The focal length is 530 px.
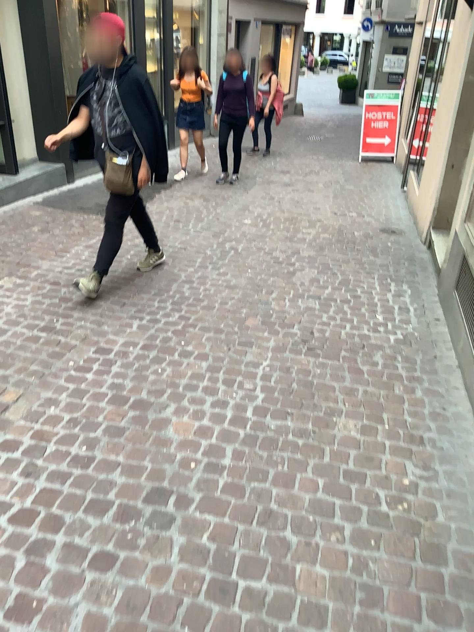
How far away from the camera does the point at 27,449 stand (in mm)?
2174

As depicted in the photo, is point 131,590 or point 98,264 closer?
point 131,590

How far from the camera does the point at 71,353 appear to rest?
2.90 meters

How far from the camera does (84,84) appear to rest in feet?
11.4

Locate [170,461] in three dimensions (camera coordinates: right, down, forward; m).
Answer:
(-0.27, 0.62, 2.14)

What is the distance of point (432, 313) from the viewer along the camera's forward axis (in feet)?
11.7

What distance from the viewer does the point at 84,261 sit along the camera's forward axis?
4.16 metres

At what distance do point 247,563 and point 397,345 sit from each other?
5.95ft

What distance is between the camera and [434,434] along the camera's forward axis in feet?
7.69

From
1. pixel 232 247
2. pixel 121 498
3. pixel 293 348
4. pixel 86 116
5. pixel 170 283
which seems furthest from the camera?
pixel 232 247

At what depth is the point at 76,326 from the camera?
10.5 feet

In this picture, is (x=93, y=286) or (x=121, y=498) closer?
(x=121, y=498)

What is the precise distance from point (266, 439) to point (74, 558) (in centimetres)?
91

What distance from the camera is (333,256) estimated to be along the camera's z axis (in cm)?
455

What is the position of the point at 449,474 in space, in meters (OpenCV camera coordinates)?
(0.85, 0.66, 2.11)

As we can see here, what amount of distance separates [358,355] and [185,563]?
1669 millimetres

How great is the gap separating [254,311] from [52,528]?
200 centimetres

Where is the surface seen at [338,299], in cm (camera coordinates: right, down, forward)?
(73, -7, 375)

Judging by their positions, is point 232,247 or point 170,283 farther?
point 232,247

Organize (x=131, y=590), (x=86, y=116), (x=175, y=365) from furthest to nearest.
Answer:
(x=86, y=116) → (x=175, y=365) → (x=131, y=590)

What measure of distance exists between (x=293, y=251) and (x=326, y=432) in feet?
8.27

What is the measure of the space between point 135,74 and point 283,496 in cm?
270

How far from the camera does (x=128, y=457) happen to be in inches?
84.6
